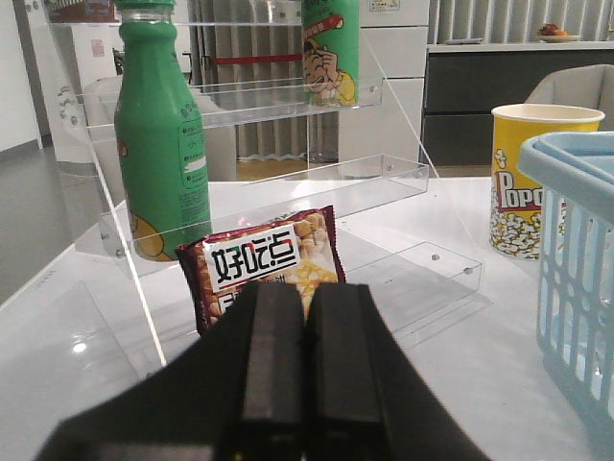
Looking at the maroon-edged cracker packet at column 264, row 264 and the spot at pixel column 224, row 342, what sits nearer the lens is the spot at pixel column 224, row 342.
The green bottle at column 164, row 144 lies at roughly 351 millimeters from the camera.
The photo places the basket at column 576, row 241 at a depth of 328 millimeters.
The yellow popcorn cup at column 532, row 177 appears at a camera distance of 336 millimeters.
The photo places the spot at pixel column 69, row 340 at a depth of 455 millimeters.
